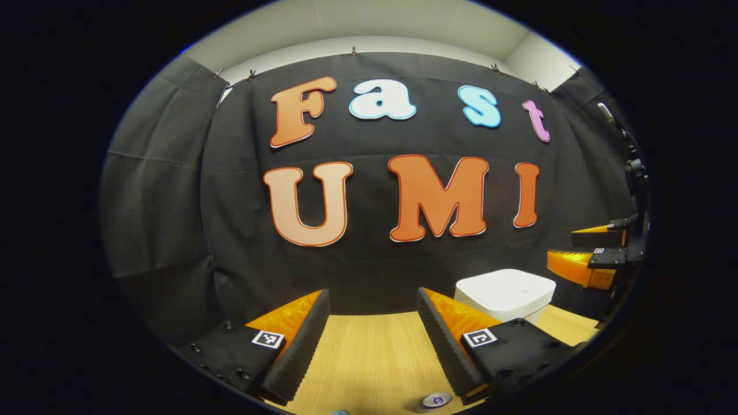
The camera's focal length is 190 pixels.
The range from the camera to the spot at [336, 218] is 0.549 metres.
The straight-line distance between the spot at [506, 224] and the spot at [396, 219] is 0.409 metres.
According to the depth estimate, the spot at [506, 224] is 0.526 metres from the camera.
